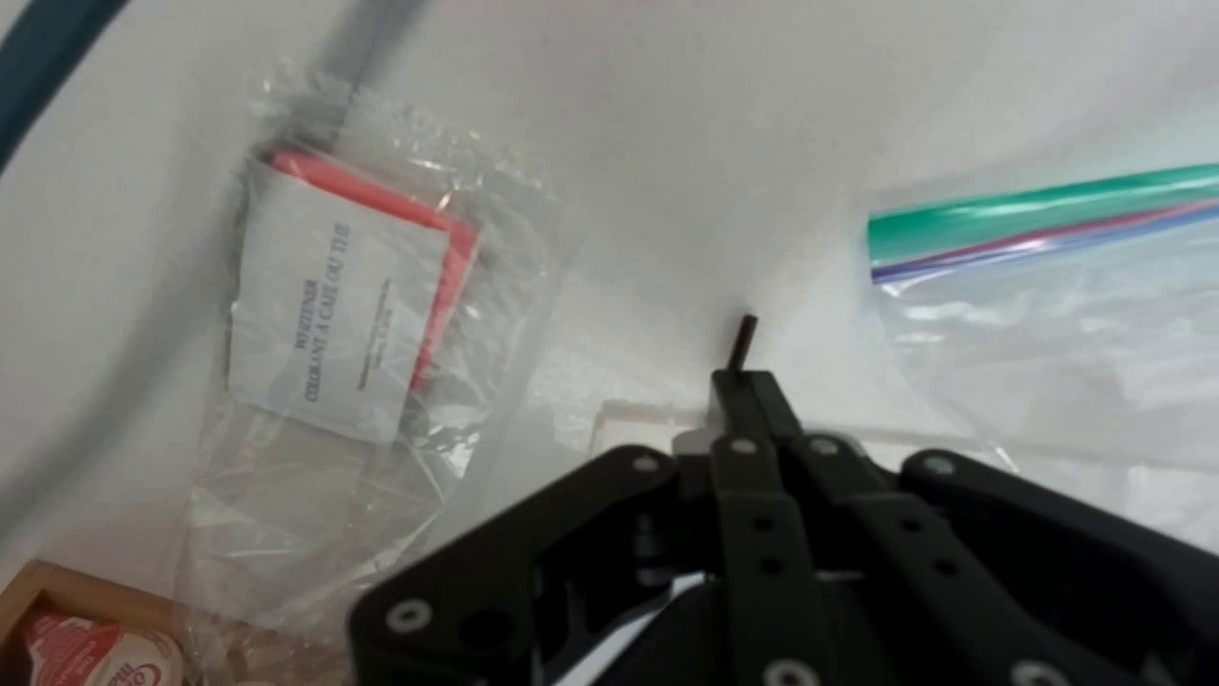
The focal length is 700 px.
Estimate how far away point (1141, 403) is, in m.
0.19
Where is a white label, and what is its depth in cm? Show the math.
Location: (340, 263)
Opposite edges: (240, 282), (423, 334)
Span in the image = √((423 - 240)² + (334 - 282)²) = 190 px
Real span ≈ 4.2 cm
Depth = focal length × real span / span in the image = 700 × 4.2 / 190 = 15.5 cm
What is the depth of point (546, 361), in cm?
17.9
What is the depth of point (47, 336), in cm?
16.9
